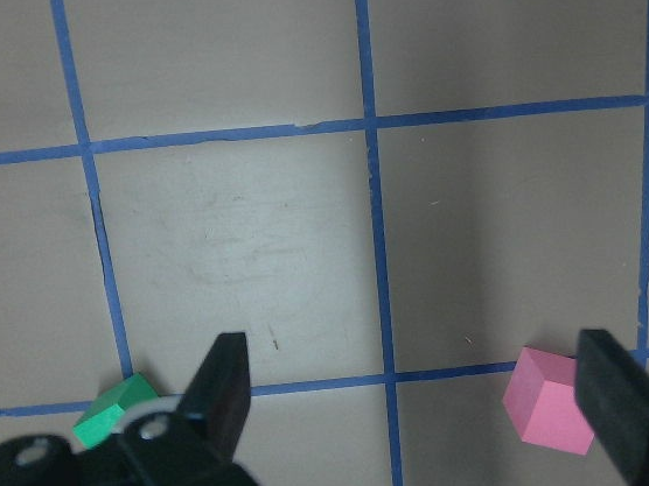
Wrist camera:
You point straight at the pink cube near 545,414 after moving 12.8 centimetres to the right and 19.4 centimetres down.
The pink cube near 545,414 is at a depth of 45.9 centimetres.
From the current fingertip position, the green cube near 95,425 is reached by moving 25.0 centimetres to the left, 20.3 centimetres down and 25.7 centimetres forward.
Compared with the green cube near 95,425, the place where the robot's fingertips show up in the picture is higher.
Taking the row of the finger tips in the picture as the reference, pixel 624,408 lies below it.
